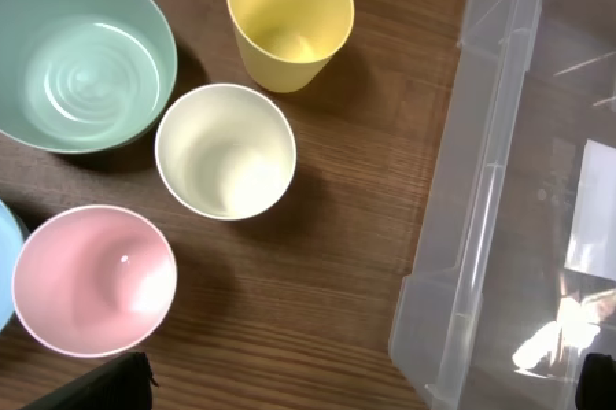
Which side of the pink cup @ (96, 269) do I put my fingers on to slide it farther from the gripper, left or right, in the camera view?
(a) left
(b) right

b

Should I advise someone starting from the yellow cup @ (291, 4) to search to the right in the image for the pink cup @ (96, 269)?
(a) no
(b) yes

a

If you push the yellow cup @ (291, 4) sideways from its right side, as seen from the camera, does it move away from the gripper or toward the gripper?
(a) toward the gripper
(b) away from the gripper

b

